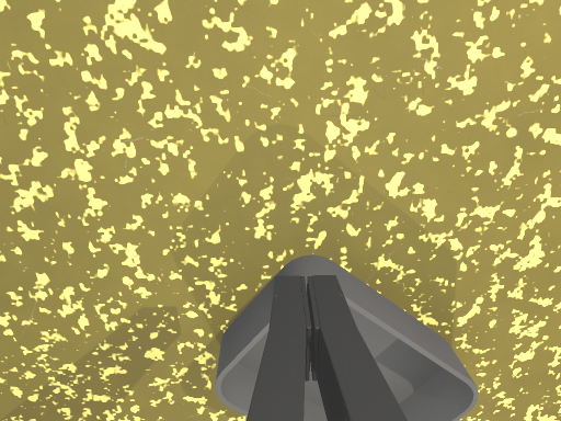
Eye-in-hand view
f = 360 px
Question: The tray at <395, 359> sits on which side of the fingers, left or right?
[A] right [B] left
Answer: A

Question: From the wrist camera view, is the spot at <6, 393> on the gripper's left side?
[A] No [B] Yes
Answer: B

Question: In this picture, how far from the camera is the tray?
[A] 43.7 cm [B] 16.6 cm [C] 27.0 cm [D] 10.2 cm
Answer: C

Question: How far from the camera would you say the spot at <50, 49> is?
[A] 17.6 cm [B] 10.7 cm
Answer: A

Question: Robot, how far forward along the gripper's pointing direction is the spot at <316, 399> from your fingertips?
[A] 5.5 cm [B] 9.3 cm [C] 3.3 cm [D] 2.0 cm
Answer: B

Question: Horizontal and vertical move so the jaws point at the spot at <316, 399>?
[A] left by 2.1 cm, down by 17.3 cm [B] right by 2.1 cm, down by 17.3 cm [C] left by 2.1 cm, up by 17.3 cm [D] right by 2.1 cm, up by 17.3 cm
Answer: B

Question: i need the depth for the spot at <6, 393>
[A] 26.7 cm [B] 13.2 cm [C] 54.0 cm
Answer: A

